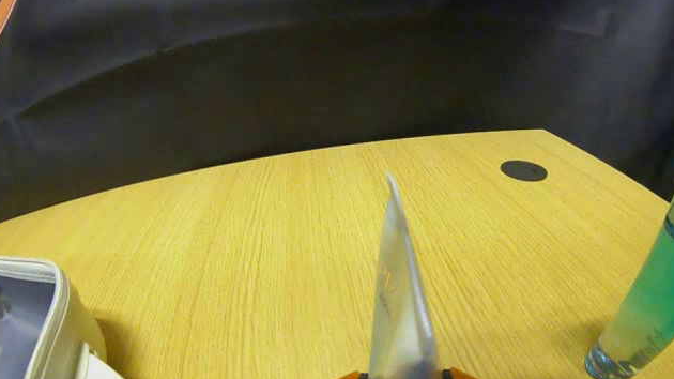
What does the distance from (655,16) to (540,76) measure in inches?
11.19

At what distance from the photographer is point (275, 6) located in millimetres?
318

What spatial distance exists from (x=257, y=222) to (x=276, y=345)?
0.443 ft

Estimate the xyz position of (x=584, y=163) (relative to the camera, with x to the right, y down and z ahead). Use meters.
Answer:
(0.286, -0.045, 0.323)

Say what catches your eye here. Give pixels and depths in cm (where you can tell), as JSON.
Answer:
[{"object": "wooden table", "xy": [243, 249], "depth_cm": 24.8}, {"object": "small white suitcase", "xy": [19, 355]}, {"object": "silvery squeeze tube", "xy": [401, 312]}]

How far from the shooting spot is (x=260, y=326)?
0.180m

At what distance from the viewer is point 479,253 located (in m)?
0.212

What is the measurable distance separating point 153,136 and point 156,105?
0.150 feet

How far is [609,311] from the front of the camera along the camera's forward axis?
14.6cm

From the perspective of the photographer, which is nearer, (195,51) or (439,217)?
(439,217)

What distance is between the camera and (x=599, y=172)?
0.300 meters

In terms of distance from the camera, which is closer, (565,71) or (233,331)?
(233,331)

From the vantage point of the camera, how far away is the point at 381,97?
38.7 centimetres

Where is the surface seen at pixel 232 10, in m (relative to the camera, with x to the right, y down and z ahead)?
(-0.126, -0.224, 0.315)

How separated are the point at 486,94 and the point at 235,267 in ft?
1.189

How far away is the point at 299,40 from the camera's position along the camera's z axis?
1.124 ft

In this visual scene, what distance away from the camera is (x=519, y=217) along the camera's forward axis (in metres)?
0.241

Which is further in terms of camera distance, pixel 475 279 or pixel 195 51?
pixel 195 51
